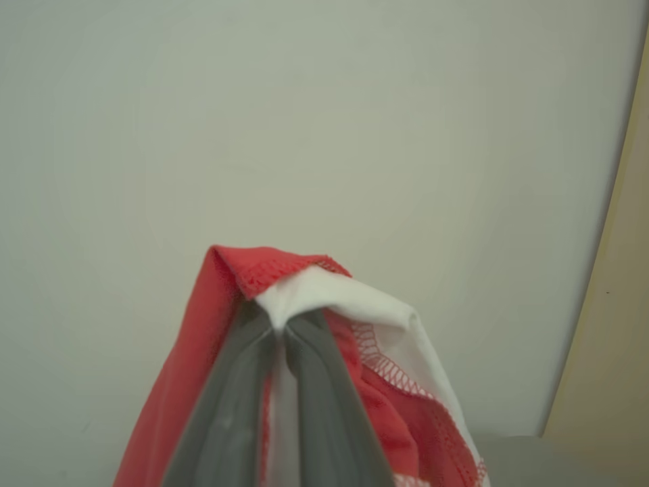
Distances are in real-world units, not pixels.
The segment joining the spot at pixel <391, 19> and the spot at pixel <493, 103> has a length of 20.4 centimetres.
The spot at pixel <401, 241> and the spot at pixel <550, 124> are 31.9 centimetres apart.
Comparing the spot at pixel <391, 19> with the spot at pixel <555, 297>, the nearer to the camera is the spot at pixel <391, 19>.
The distance from the camera to the spot at pixel <401, 241> is 53.6 centimetres.
The depth at the spot at pixel <493, 103> is 54.7 centimetres.
The picture puts the spot at pixel <550, 124> at a depth of 58.3 centimetres.
The distance between the lens and the spot at pixel <163, 203> is 43.1 centimetres.
